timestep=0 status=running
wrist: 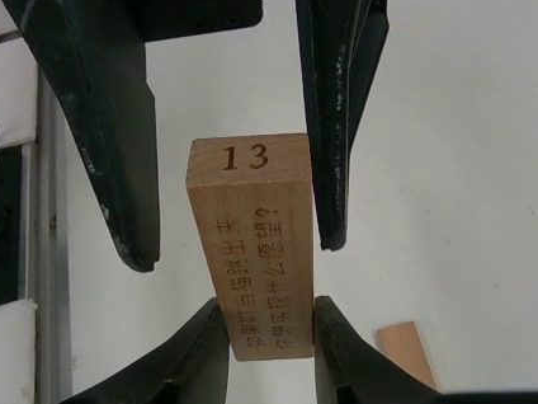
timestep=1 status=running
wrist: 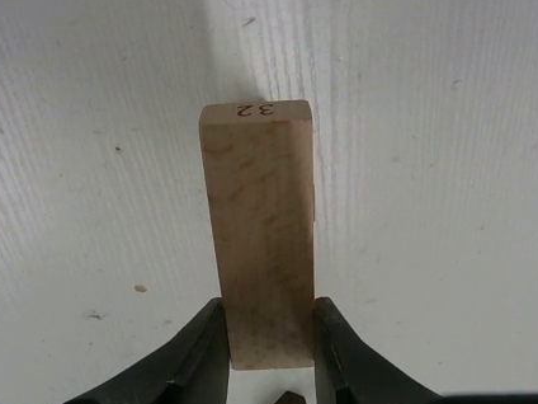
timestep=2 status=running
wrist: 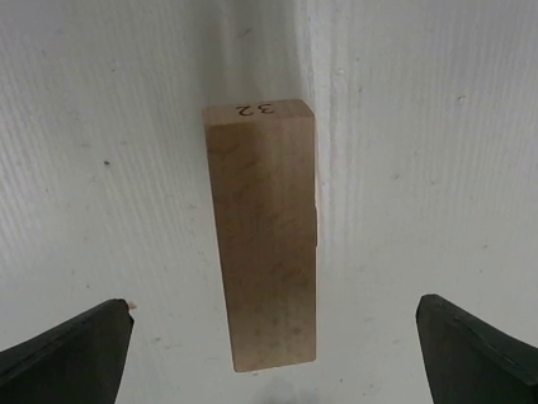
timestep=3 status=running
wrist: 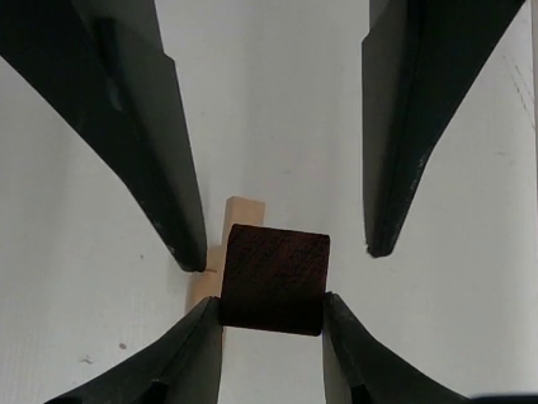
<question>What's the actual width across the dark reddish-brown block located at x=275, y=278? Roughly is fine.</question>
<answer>1in</answer>
